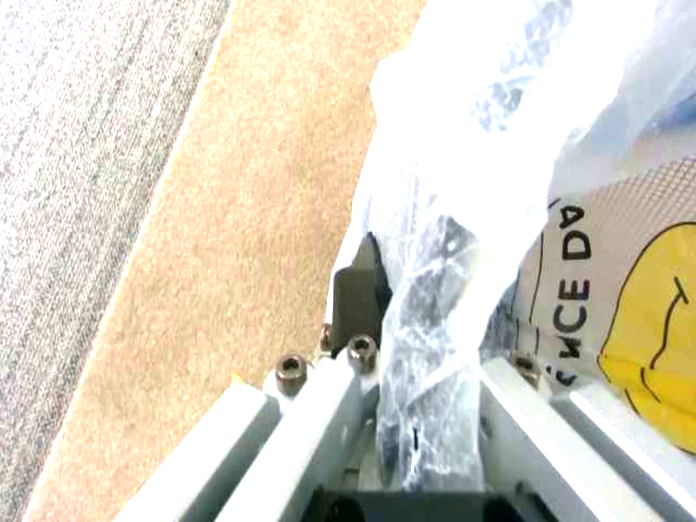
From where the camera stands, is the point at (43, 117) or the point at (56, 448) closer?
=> the point at (56, 448)
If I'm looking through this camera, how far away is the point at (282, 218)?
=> 40.2 cm
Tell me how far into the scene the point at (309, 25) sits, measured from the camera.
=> 45.2 cm
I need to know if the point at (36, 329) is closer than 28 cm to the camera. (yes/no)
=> no
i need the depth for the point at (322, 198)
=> 40.5 cm
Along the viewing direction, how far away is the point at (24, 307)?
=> 40.0 cm
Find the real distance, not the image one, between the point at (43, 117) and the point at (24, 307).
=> 18.3 cm
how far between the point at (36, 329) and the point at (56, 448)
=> 10.5 cm
